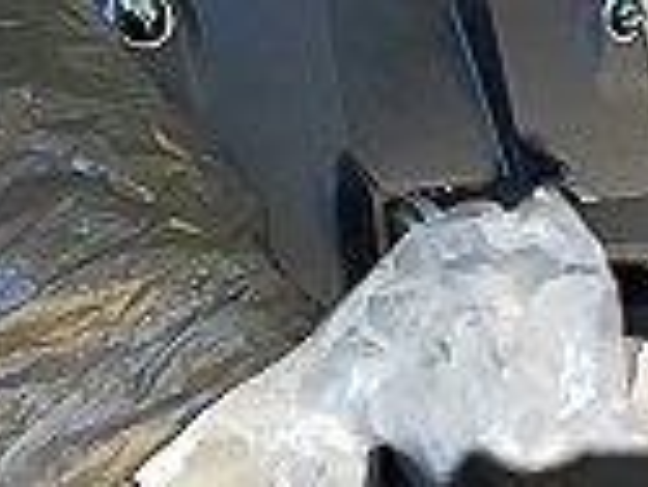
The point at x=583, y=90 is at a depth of 55 centimetres.
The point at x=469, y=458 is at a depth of 8 centimetres.
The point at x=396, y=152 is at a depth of 49 centimetres.
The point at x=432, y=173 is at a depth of 50 centimetres.
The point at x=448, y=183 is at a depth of 49 centimetres.
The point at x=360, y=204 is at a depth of 46 centimetres.
